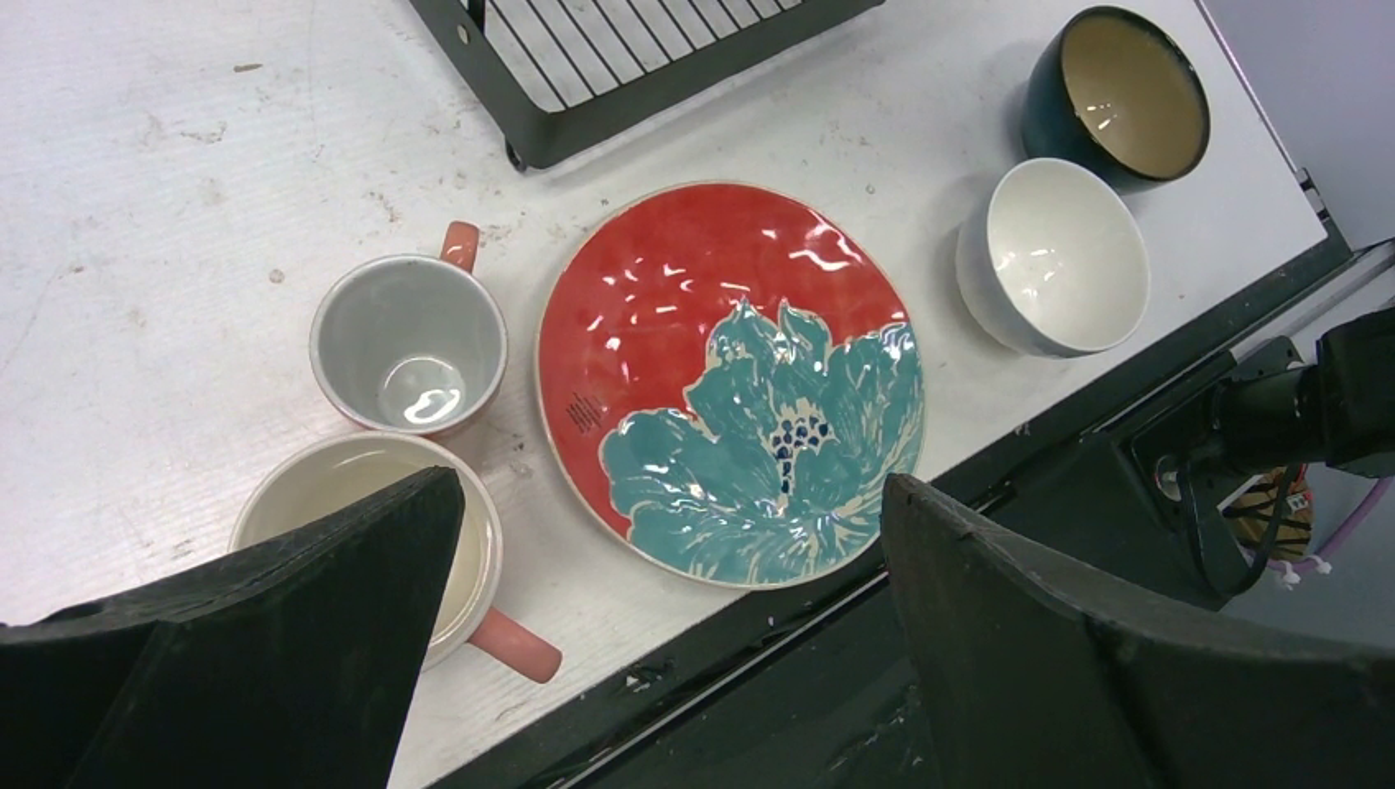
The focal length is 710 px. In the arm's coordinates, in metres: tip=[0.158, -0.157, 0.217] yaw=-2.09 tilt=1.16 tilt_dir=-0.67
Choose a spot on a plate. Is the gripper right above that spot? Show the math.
Plate: pixel (734, 393)
Where the gripper would land: (545, 538)
Error right in the picture ≈ 0.094 m
Error up in the picture ≈ 0.078 m
Picture right, in the arm's axes = (cos(yaw), sin(yaw)) = (cos(-2.09), sin(-2.09)) = (-0.496, -0.868)
Picture up, in the arm's axes = (-sin(yaw), cos(yaw)) = (0.868, -0.496)
Move = error right × picture right + error up × picture up = 0.094 × (-0.496, -0.868) + 0.078 × (0.868, -0.496) = (0.021, -0.120) m
Goal = tip + move = (0.158, -0.157) + (0.021, -0.120) = (0.179, -0.277) m
Length of the move = √(0.021² + (-0.120)²) = 0.122 m
Lined up (within 0.02 m)? 0.122 ≥ 0.02, so no
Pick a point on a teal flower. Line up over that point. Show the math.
Teal flower: pixel (747, 475)
Where the gripper would land: (545, 538)
Error right in the picture ≈ 0.100 m
Error up in the picture ≈ 0.034 m
Picture right, in the arm's axes = (cos(yaw), sin(yaw)) = (cos(-2.09), sin(-2.09)) = (-0.496, -0.868)
Picture up, in the arm's axes = (-sin(yaw), cos(yaw)) = (0.868, -0.496)
Move = error right × picture right + error up × picture up = 0.100 × (-0.496, -0.868) + 0.034 × (0.868, -0.496) = (-0.020, -0.104) m
Goal = tip + move = (0.158, -0.157) + (-0.020, -0.104) = (0.138, -0.261) m
Length of the move = √((-0.020)² + (-0.104)²) = 0.106 m
Lined up before moving (within 0.02 m)? 0.106 ≥ 0.02, so no
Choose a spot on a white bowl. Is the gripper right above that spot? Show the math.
White bowl: pixel (1048, 255)
Where the gripper would land: (545, 538)
Error right in the picture ≈ 0.299 m
Error up in the picture ≈ 0.181 m
Picture right, in the arm's axes = (cos(yaw), sin(yaw)) = (cos(-2.09), sin(-2.09)) = (-0.496, -0.868)
Picture up, in the arm's axes = (-sin(yaw), cos(yaw)) = (0.868, -0.496)
Move = error right × picture right + error up × picture up = 0.299 × (-0.496, -0.868) + 0.181 × (0.868, -0.496) = (0.009, -0.349) m
Goal = tip + move = (0.158, -0.157) + (0.009, -0.349) = (0.167, -0.506) m
Length of the move = √(0.009² + (-0.349)²) = 0.349 m
Lined up (within 0.02 m)? 0.349 ≥ 0.02, so no
